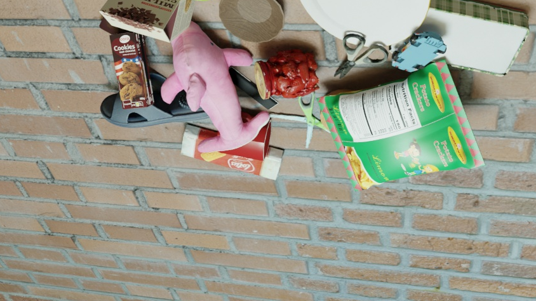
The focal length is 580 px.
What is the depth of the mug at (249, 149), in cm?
118.8
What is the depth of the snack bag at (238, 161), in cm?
127.9
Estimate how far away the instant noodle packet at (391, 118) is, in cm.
103.8
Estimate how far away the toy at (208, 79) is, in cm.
106.0
